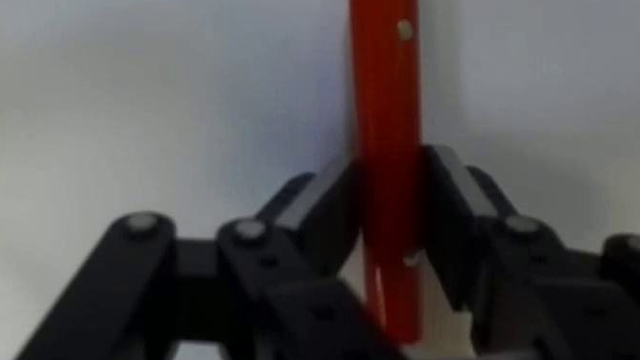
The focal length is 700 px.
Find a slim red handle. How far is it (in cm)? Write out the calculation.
Pixel: (384, 49)
Edge pixels: (354, 153), (420, 152)
Size in pixels = √((420 − 354)² + (153 − 152)²) = 66 px
Physical size ≈ 1.5 cm
Depth = focal length × physical size / size in pixels = 700 × 1.5 / 66 = 15.9 cm
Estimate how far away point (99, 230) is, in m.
0.18
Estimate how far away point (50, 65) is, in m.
0.17
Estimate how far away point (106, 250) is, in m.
0.12
